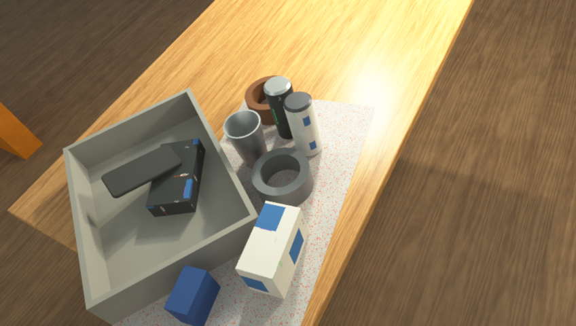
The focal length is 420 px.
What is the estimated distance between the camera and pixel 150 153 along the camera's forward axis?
33.36 inches

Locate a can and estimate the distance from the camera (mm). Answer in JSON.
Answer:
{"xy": [303, 123], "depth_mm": 755}

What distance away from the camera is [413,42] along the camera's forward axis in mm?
982

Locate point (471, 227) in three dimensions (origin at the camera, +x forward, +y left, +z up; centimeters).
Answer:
(132.2, -57.9, -20.5)

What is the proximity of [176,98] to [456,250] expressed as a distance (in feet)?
3.09

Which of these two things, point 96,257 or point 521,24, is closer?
point 96,257

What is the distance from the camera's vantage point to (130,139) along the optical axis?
944mm

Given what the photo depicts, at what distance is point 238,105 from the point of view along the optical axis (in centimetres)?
97.7

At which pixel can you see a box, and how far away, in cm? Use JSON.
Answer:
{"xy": [274, 249], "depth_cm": 63.1}

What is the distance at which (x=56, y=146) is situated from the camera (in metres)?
2.02

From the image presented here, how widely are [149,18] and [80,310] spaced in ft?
6.01

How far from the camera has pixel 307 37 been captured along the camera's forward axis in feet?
3.55

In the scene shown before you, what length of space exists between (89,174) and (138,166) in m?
0.19

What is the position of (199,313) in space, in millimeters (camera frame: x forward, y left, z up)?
(647, 137, -233)

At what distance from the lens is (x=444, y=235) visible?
52.18 inches

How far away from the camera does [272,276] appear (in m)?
0.60

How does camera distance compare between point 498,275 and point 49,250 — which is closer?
point 498,275

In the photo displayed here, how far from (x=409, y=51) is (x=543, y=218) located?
74.1 cm

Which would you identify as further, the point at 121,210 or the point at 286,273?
the point at 121,210
